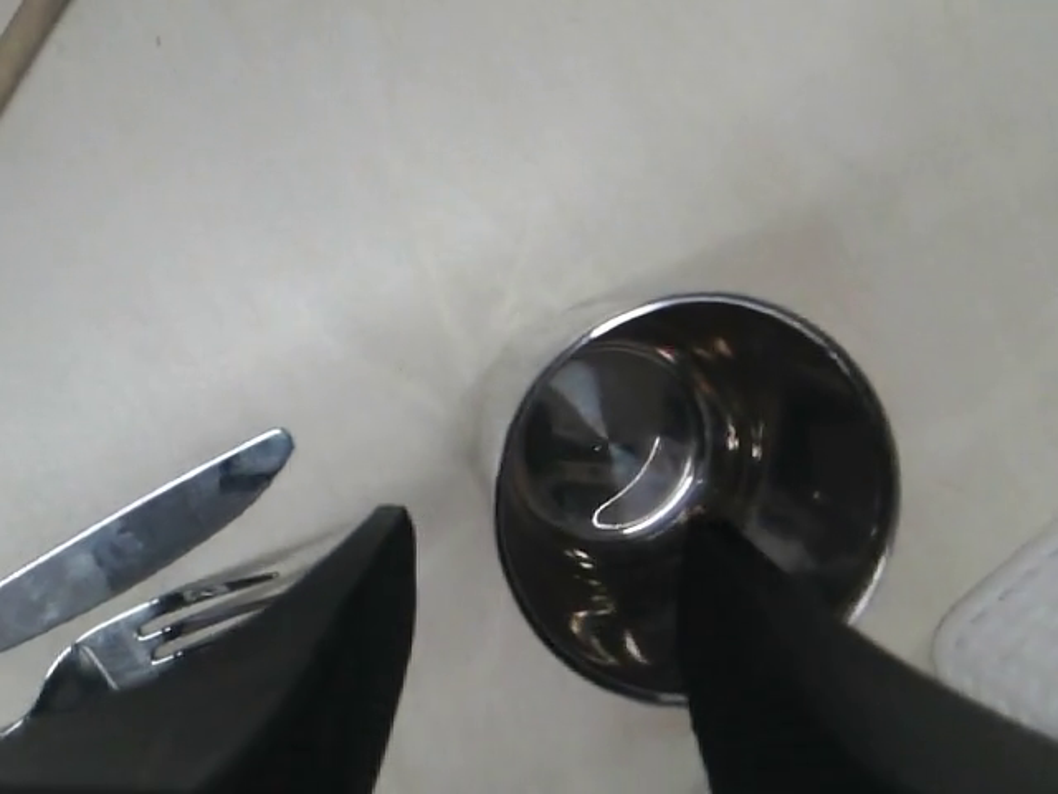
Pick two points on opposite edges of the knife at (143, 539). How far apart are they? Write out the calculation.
Actual size ≈ 1.7 cm
Endpoints: (126, 508), (160, 569)
Size in the image = √((160 − 126)² + (569 − 508)²) = 70 px
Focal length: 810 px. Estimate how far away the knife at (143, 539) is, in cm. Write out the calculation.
Distance from the camera = focal length × actual size ÷ size in the image = 810 × 1.7 ÷ 70 = 19.7 cm
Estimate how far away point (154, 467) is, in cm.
20.4
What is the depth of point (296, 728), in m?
0.064
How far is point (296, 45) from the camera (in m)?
0.204
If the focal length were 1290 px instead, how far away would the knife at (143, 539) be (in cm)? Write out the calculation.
Distance from the camera = focal length × actual size ÷ size in the image = 1290 × 1.7 ÷ 70 = 31.3 cm
